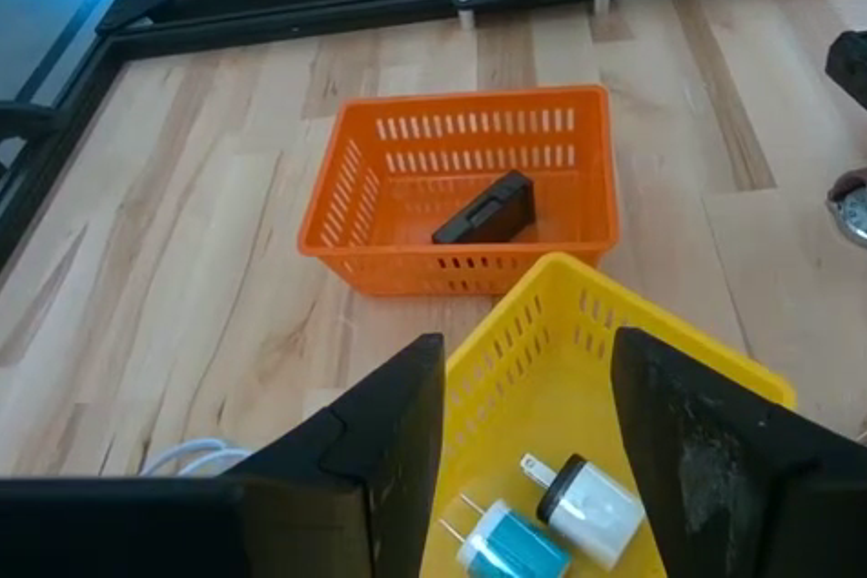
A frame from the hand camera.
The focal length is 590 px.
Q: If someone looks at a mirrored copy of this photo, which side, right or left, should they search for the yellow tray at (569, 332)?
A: left
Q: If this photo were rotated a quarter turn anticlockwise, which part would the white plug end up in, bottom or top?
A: top
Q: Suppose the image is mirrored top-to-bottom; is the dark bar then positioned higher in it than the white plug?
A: no
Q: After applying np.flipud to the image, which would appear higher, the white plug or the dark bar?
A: the white plug
